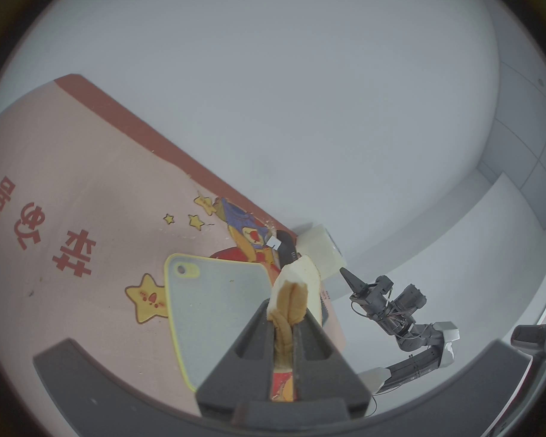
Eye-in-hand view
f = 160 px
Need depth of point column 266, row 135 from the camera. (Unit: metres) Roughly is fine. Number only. 0.43
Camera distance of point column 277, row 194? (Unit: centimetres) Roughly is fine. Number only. 62
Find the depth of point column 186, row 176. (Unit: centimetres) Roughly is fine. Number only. 43
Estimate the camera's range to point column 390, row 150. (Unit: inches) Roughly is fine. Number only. 24
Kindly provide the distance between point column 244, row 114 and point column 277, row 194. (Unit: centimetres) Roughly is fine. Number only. 33
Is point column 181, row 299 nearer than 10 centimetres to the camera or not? no
